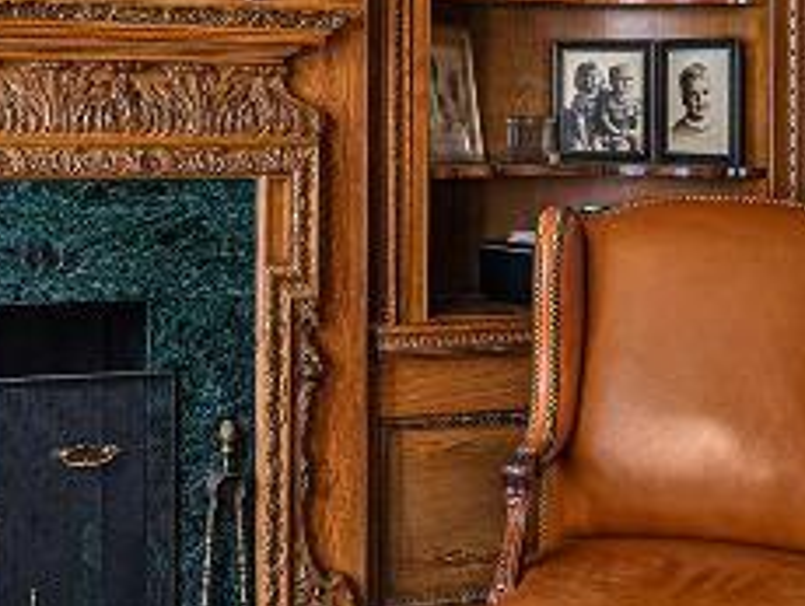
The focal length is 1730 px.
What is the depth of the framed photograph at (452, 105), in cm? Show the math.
Endpoints: (452, 26), (457, 167)
True span ≈ 31.6 cm
Span in the image = √((457 - 452)² + (167 - 26)²) = 141 px
Depth = focal length · true span / span in the image = 1730 · 31.6 / 141 = 387.7 cm
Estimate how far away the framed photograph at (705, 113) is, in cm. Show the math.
Endpoints: (698, 40), (698, 166)
True span ≈ 29.0 cm
Span in the image = 166 - 40 = 126 px
Depth = focal length · true span / span in the image = 1730 · 29.0 / 126 = 398.2 cm
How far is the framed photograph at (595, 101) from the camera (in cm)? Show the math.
Endpoints: (601, 39), (601, 163)
True span ≈ 28.5 cm
Span in the image = 163 - 39 = 124 px
Depth = focal length · true span / span in the image = 1730 · 28.5 / 124 = 397.6 cm
